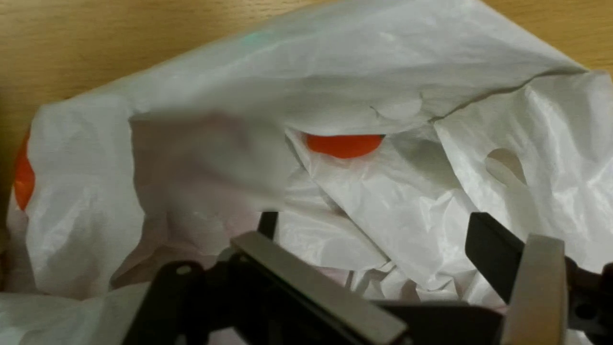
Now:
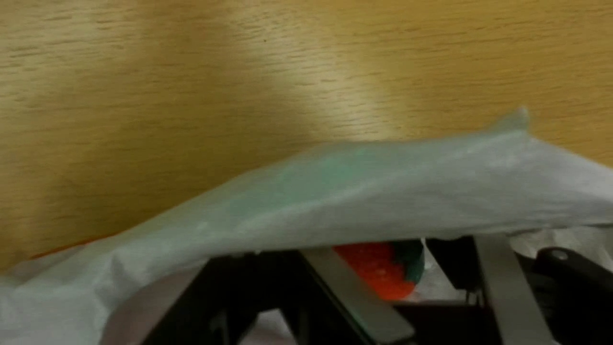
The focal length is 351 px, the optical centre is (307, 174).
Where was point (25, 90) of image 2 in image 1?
out of view
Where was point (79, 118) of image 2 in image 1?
out of view
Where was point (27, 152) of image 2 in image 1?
[41, 27]
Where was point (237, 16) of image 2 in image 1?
out of view
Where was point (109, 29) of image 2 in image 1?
out of view
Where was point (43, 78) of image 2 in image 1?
out of view
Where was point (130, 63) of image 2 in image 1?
out of view
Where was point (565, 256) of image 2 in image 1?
on the gripper
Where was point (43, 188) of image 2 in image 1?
[58, 60]
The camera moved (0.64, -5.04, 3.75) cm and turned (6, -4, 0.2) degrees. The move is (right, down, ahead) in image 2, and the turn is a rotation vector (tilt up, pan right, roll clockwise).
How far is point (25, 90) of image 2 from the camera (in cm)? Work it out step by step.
Match in image 1: out of view, so can't triangulate
Depth by eye ~ 18.1 cm
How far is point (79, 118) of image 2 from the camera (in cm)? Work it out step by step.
Match in image 1: out of view, so can't triangulate
Depth by eye ~ 18.3 cm
